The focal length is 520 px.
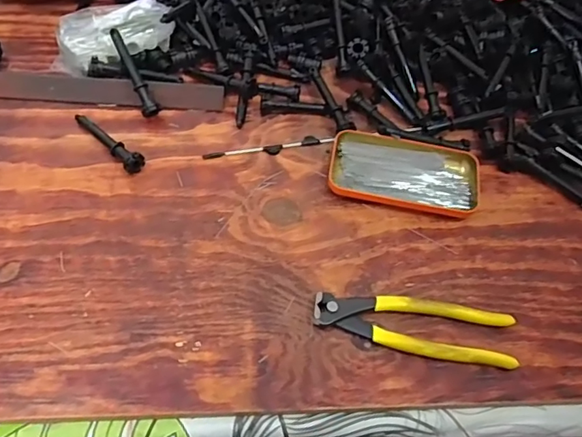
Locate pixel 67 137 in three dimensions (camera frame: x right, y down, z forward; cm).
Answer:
(-22.7, -8.3, 52.4)

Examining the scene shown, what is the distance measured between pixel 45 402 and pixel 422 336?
0.299 metres

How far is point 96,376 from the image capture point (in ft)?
1.303

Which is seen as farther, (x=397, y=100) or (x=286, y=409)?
(x=397, y=100)

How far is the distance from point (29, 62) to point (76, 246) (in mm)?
256

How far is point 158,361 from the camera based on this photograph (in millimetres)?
409

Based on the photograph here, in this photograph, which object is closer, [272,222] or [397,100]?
[272,222]

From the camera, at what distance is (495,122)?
589 millimetres

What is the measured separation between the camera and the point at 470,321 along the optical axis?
17.62 inches

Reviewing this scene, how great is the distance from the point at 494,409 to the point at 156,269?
0.306 metres

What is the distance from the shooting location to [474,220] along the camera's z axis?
0.513 meters

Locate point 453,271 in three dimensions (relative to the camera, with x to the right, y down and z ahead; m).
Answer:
(0.149, 0.048, 0.479)

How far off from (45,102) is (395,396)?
45.3cm

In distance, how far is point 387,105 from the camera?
0.583 meters

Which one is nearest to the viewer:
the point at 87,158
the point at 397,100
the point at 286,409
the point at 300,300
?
the point at 286,409

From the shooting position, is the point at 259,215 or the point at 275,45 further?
the point at 275,45

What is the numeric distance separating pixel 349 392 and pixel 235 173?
233 millimetres

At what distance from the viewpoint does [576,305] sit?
1.561 feet

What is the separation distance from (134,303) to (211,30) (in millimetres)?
329

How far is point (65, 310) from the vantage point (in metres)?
0.424

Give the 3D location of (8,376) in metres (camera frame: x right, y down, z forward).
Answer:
(-0.214, 0.120, 0.392)

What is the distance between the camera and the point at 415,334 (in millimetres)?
438

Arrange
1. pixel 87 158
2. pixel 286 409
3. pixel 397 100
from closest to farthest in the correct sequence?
1. pixel 286 409
2. pixel 87 158
3. pixel 397 100
